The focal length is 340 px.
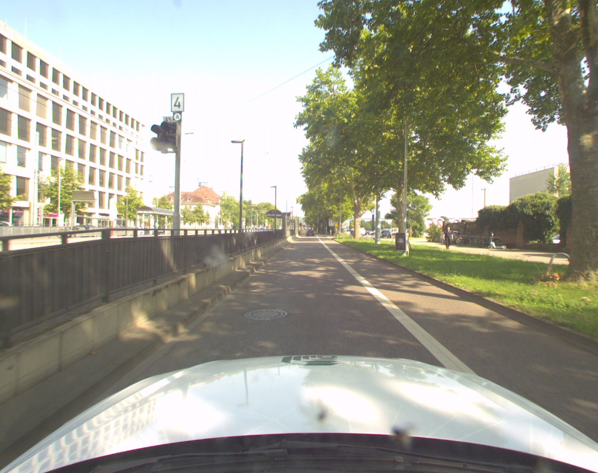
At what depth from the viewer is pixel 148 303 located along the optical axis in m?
5.31

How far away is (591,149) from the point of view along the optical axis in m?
7.88

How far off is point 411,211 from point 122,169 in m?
55.6

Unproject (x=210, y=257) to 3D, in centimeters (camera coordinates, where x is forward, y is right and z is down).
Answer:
(908, -237, 56)

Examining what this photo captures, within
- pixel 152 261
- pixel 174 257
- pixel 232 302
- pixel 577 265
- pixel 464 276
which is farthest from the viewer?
pixel 464 276

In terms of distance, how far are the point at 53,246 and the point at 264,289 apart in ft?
49.2

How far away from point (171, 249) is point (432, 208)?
211ft

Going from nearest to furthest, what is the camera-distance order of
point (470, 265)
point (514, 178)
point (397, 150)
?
point (470, 265), point (397, 150), point (514, 178)

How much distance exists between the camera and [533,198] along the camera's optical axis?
76.8ft

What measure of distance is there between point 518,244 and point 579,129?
19499mm

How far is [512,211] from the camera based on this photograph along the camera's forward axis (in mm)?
24779

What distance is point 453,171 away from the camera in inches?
888

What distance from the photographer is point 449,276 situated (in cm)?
931

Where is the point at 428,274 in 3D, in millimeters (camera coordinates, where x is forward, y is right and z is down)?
(10116, 3881, 1127)

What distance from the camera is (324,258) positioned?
57.5 feet

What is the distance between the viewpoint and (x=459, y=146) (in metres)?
20.1

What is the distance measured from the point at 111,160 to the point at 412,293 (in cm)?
6671

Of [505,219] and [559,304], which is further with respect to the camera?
[505,219]

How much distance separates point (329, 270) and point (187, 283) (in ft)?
21.2

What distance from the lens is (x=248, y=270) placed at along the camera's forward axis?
11711 mm

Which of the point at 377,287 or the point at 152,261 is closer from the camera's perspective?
the point at 152,261

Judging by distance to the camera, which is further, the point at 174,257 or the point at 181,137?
the point at 181,137

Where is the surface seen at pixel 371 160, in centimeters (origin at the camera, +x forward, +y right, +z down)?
(2507, 542, -564)
